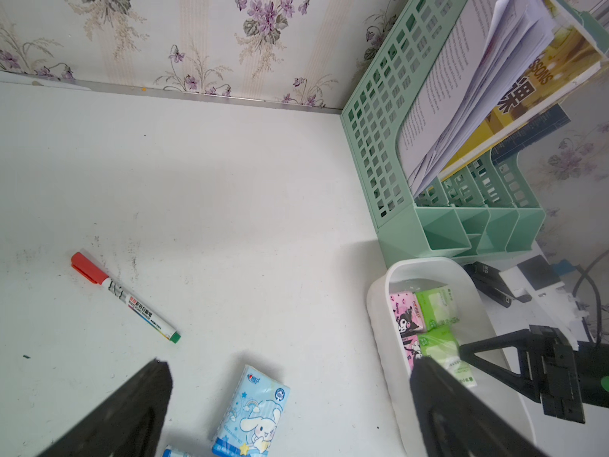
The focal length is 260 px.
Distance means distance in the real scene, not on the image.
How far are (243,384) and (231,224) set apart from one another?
0.617ft

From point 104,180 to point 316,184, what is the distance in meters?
0.306

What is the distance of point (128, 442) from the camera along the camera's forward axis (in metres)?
0.074

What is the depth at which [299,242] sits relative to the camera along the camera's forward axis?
1.276 feet

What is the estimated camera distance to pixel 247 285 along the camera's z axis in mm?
334

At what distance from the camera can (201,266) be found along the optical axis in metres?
0.322

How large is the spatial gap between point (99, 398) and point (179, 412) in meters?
0.075

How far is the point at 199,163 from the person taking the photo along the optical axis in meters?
0.380

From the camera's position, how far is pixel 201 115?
16.37 inches

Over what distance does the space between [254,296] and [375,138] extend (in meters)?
0.323

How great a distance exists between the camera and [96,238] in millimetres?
290

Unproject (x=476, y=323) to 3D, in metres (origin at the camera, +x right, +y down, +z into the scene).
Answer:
(0.253, 0.132, 0.393)

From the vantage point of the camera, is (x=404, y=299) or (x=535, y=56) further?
(x=404, y=299)

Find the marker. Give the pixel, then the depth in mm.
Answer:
(124, 296), 271 mm

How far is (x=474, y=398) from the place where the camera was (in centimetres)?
7.5

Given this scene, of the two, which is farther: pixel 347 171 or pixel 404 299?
pixel 347 171

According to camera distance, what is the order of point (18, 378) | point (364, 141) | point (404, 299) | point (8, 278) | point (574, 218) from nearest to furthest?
point (18, 378)
point (8, 278)
point (404, 299)
point (364, 141)
point (574, 218)

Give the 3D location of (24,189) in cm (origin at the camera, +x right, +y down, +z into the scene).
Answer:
(-32.7, -4.3, 28.2)
